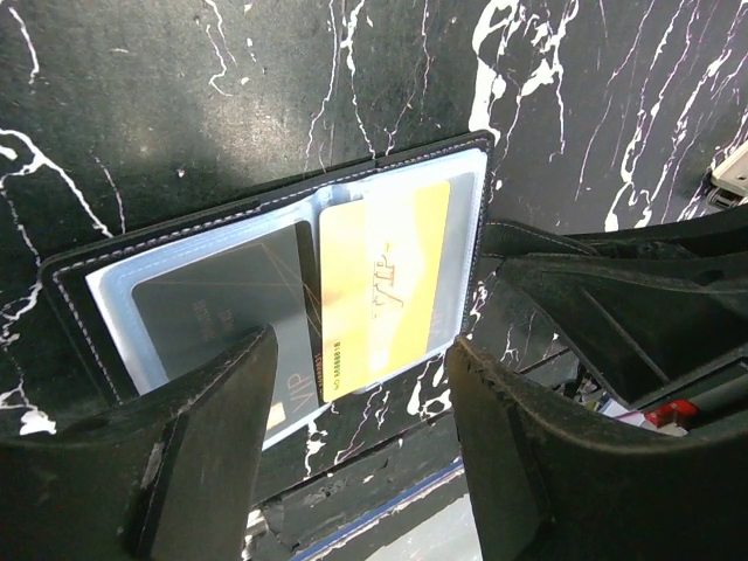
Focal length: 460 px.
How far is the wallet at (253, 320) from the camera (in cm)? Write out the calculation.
Actual size ≈ 15.3 cm
Opposite edges: (91, 374), (477, 248)
Size in pixels = sqrt((477 - 91)^2 + (374 - 248)^2) = 406 px
Depth = focal length * actual size / size in pixels = 460 * 15.3 / 406 = 17.3 cm
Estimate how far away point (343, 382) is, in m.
0.187
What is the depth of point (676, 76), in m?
0.246
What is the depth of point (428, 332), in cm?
20.6
